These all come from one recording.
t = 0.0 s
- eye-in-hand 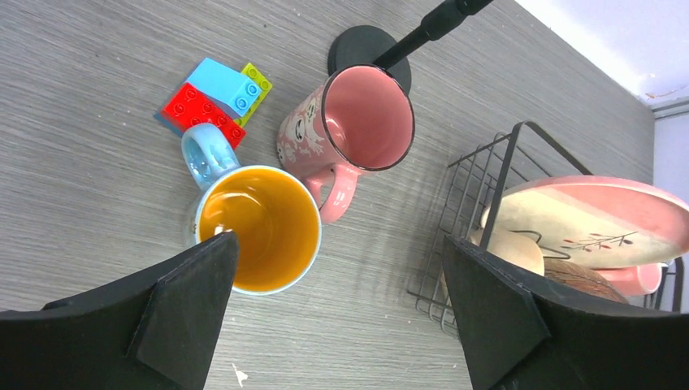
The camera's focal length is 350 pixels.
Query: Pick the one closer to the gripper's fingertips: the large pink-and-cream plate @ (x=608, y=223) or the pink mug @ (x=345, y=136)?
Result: pink mug
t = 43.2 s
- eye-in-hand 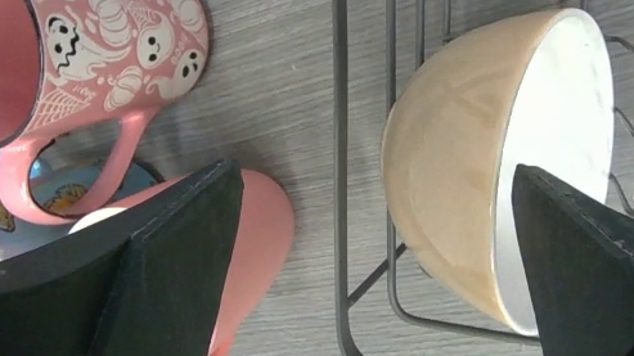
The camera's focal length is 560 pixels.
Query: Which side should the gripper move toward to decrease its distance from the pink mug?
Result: left
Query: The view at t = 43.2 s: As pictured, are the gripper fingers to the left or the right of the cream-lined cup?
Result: left
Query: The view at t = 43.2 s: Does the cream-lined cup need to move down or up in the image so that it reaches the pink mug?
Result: up
